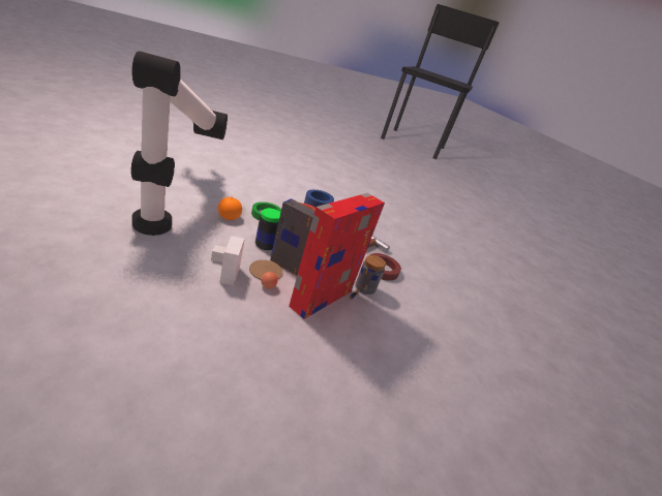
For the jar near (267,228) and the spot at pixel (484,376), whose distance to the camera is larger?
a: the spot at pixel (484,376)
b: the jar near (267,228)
b
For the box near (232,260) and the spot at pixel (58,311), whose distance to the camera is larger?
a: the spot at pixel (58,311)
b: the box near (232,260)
b
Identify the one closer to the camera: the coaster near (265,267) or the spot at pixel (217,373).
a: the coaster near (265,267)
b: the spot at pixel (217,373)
b
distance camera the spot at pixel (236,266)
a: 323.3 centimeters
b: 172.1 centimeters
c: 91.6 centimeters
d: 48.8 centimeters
c
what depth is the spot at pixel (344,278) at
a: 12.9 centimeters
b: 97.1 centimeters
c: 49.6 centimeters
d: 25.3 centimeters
b
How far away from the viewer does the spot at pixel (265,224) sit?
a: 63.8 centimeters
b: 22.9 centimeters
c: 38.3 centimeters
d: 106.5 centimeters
d
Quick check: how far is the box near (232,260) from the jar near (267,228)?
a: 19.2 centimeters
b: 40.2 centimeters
a
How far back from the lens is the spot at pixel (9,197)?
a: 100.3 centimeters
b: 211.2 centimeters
a
